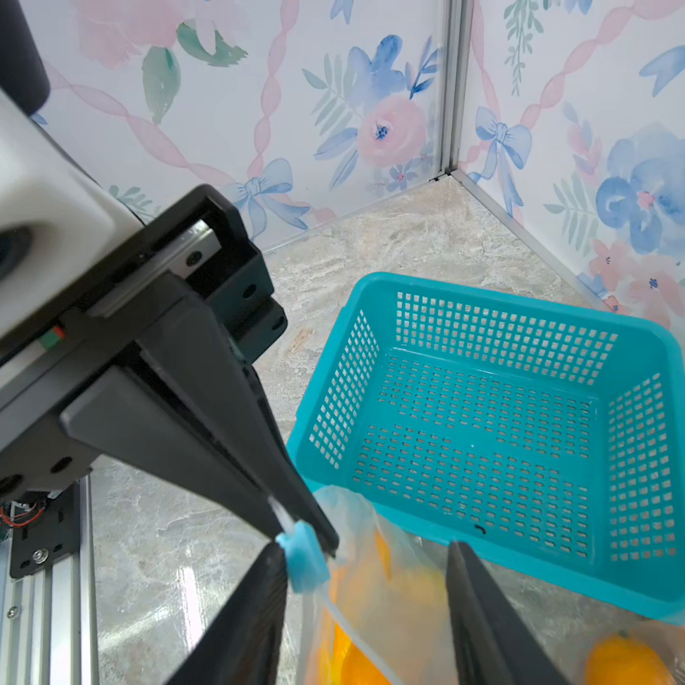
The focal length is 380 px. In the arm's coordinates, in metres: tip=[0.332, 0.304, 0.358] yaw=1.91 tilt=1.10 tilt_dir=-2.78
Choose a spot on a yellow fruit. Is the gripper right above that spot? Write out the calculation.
Yellow fruit: at (623, 662)
Where the gripper would land: (394, 626)
Offset right in the image ≈ 0.174 m
Offset up in the image ≈ -0.023 m
Image right, in the arm's axes = (cos(yaw), sin(yaw)) = (cos(1.91), sin(1.91)) = (-0.333, 0.943)
Image up, in the arm's axes = (-sin(yaw), cos(yaw)) = (-0.943, -0.333)
Move = offset right × image right + offset up × image up = 0.174 × (-0.333, 0.943) + (-0.023) × (-0.943, -0.333) = (-0.036, 0.172) m
Goal = tip + move = (0.332, 0.304) + (-0.036, 0.172) = (0.296, 0.476) m
Distance to move = √((-0.036)² + 0.172²) = 0.176 m
Lined up (within 0.02 m)? 0.176 ≥ 0.02, so no
